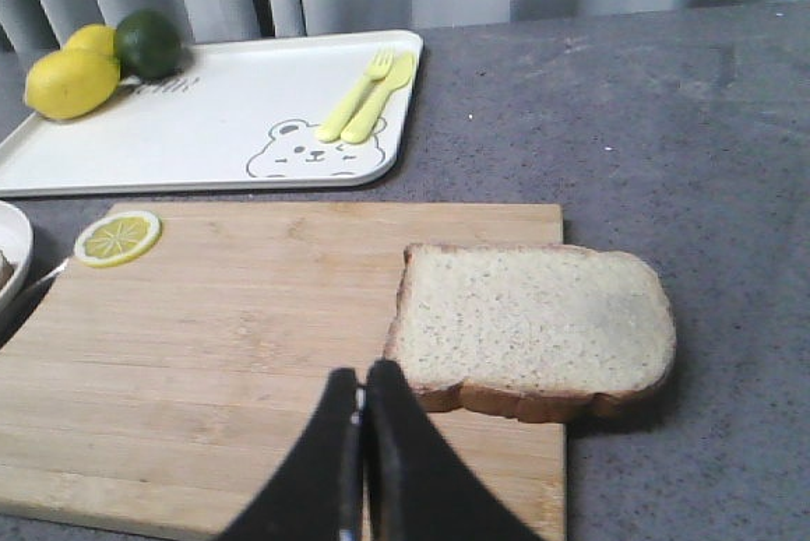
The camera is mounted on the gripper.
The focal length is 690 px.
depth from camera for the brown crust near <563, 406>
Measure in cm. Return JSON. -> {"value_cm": 30.9}
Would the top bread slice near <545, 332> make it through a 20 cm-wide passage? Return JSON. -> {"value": true}
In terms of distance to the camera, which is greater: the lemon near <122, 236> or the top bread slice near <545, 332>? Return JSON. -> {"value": "lemon"}
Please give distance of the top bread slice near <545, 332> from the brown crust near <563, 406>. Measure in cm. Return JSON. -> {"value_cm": 4.1}
